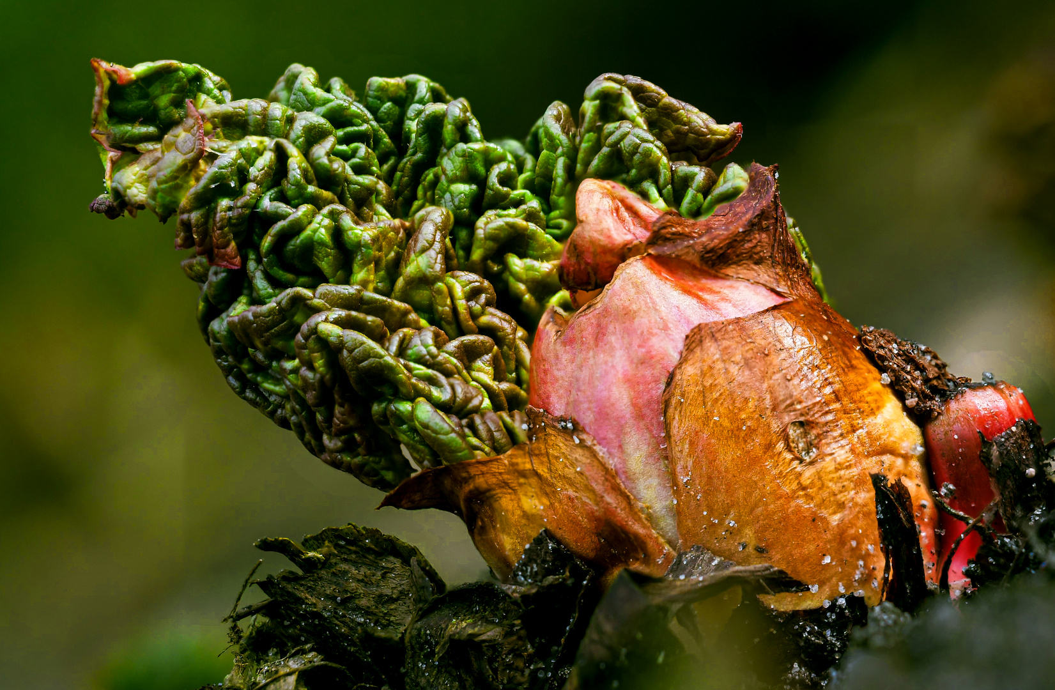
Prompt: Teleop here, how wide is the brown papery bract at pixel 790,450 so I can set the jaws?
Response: 2.7 centimeters.

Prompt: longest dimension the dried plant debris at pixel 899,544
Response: 1.4 centimeters.

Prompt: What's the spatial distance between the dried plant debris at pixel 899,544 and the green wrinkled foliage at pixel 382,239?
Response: 7.4 centimeters.

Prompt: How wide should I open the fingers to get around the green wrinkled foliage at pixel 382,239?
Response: 5.6 centimeters.

